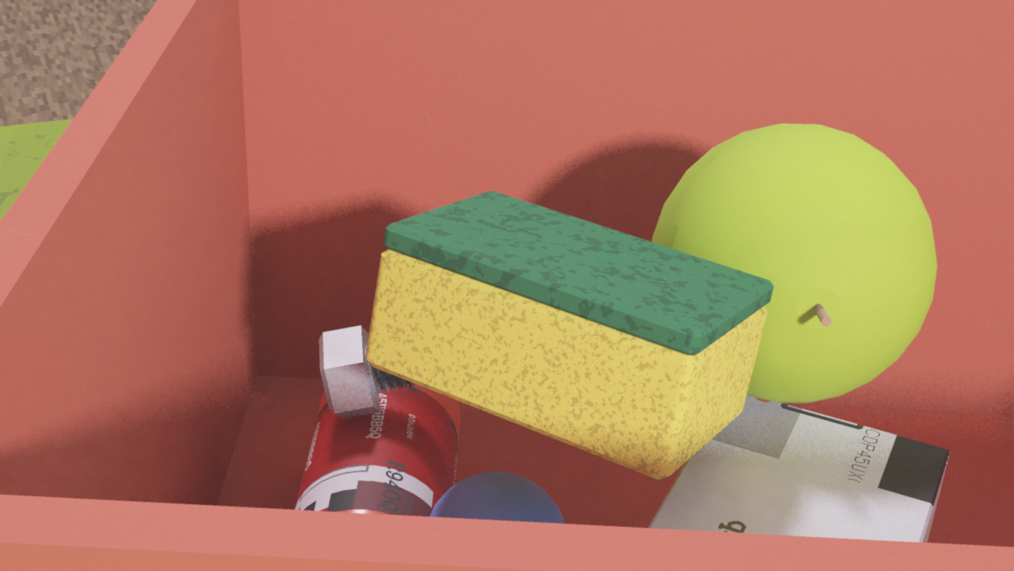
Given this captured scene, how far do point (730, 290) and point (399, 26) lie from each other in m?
0.170

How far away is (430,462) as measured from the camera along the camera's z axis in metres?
0.432

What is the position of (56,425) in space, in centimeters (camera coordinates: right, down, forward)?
(-9.3, 2.9, 29.6)

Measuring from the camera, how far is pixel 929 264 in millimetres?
383

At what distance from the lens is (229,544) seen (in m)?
0.207

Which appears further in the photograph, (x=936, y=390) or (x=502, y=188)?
(x=936, y=390)

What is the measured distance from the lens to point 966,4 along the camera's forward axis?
18.09 inches

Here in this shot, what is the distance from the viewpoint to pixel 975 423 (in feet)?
1.750

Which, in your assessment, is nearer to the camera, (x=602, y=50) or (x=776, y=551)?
(x=776, y=551)

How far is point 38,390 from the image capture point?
0.283 m

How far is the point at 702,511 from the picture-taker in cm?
35.6

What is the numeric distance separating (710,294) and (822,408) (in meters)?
0.207

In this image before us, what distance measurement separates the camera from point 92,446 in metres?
0.323

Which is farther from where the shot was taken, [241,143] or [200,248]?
[241,143]

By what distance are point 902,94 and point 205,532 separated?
0.335 m

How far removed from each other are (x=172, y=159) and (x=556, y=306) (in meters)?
0.120

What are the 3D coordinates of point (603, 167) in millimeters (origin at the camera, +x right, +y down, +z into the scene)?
(33, -41, 492)
